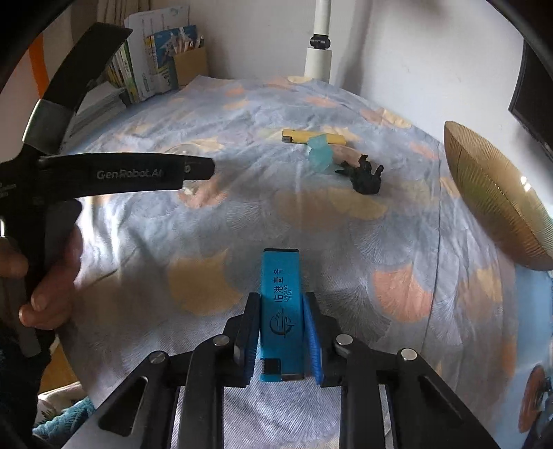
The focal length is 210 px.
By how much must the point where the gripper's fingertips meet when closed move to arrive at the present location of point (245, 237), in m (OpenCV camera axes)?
(-0.026, -0.042, 0.027)

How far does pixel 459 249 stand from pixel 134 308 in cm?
28.4

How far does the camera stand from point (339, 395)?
95 mm

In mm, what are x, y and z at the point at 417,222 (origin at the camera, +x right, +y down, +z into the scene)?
(132, -21, 171)

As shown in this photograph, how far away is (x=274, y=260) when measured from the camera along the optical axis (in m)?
0.124

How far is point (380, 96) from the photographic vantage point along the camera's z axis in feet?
1.042

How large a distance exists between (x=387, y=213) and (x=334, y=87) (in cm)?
27.3

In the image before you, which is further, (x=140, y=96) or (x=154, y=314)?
(x=140, y=96)

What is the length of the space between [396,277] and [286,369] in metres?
0.103

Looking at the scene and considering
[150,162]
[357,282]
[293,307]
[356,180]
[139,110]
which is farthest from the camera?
[139,110]

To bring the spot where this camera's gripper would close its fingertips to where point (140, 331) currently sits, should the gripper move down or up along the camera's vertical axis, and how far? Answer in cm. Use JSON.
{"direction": "down", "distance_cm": 2.0}

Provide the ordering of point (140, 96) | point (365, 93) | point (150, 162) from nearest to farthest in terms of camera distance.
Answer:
1. point (150, 162)
2. point (365, 93)
3. point (140, 96)

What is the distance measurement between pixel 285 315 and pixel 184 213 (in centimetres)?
12.3

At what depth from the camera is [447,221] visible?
0.576 ft

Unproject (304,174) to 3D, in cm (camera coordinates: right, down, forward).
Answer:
(2.6, -7.0, 20.2)

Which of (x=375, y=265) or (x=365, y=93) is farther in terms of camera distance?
(x=365, y=93)

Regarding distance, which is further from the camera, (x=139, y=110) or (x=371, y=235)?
(x=139, y=110)

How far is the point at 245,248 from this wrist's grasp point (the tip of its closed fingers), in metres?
0.047

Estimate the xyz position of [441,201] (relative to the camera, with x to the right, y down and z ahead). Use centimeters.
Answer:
(19.2, -5.1, 19.3)

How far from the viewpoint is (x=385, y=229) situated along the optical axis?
0.164 metres

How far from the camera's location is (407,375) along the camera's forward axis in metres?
0.053

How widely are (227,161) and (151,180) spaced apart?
0.136 m

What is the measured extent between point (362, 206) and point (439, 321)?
11.9 centimetres

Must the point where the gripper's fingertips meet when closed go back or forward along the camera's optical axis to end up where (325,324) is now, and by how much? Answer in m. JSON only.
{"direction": "back", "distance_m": 0.043}

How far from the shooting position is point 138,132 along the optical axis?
0.274 m

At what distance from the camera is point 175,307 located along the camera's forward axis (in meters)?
0.122

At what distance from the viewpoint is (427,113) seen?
0.921ft
